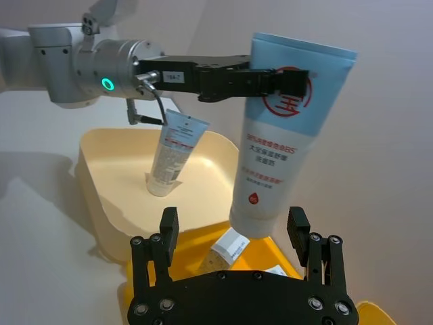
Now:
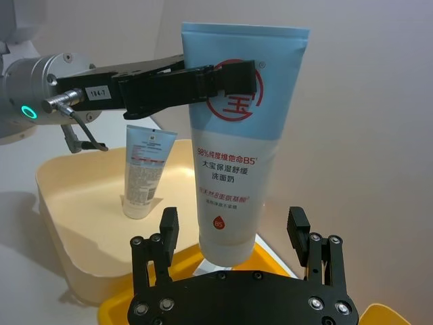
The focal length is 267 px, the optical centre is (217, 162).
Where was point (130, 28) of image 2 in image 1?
[173, 20]
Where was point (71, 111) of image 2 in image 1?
[153, 88]
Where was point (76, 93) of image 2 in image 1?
[155, 74]
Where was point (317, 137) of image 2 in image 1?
[336, 146]
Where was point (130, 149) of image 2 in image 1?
[165, 131]
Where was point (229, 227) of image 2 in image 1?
[262, 203]
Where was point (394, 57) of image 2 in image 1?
[419, 83]
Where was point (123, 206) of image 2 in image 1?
[147, 183]
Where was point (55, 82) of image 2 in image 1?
[137, 63]
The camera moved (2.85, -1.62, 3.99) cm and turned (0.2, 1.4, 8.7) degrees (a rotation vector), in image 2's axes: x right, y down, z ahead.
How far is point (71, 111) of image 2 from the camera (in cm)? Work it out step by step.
Same point in image 1: (153, 88)
Lens distortion: small
Corrected for the turn = (153, 88) rotated by (-0.2, -1.4, -8.7) degrees = (136, 100)
Shift in x = 136 − 71 = 65 px
Pixels from centre = 136 − 217 = -81 px
Depth = (focal length × move right − pixels from centre × move ahead) ÷ shift = (267 × 2.85 − (-81) × 3.99) ÷ 65 = (760.95 − (-323.19)) ÷ 65 = 1084.14 ÷ 65 = 16.7 cm
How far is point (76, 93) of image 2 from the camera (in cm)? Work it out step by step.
Same point in image 1: (155, 74)
Lens distortion: small
Corrected for the turn = (155, 74) rotated by (-0.2, -1.4, -8.7) degrees = (136, 85)
Shift in x = 136 − 76 = 60 px
Pixels from centre = 136 − 217 = -81 px
Depth = (focal length × move right − pixels from centre × move ahead) ÷ shift = (267 × 2.85 − (-81) × 3.99) ÷ 60 = (760.95 − (-323.19)) ÷ 60 = 1084.14 ÷ 60 = 18.1 cm
